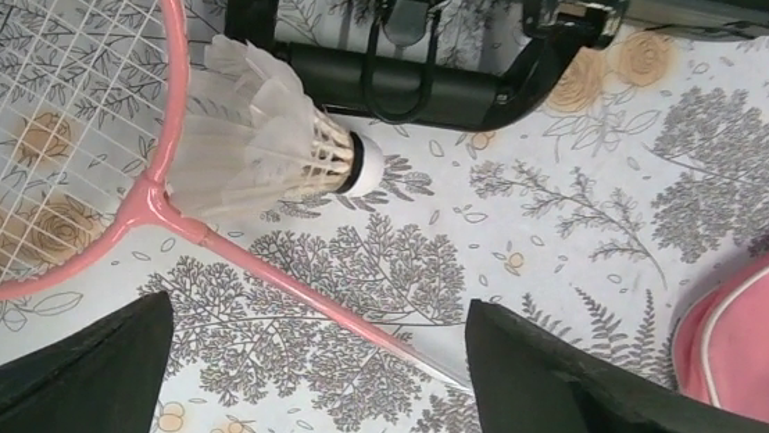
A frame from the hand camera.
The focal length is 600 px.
Estimate the distance between the fingertips and the white shuttlecock at (267,150). Answer in cm. Round it.
Answer: 7
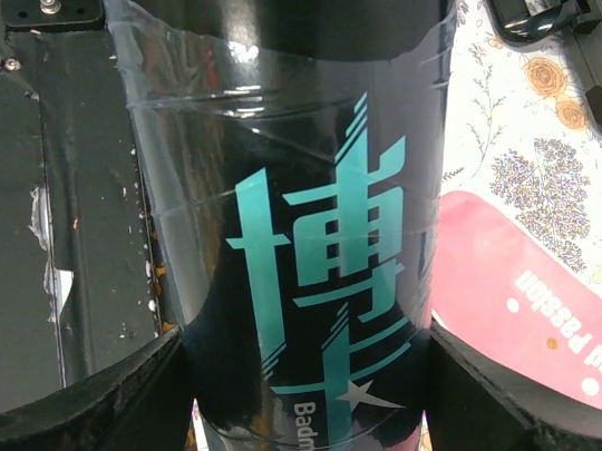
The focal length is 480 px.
Estimate the distance between the fingertips and the tube at (287,91). Answer in cm. Round it.
Answer: 9
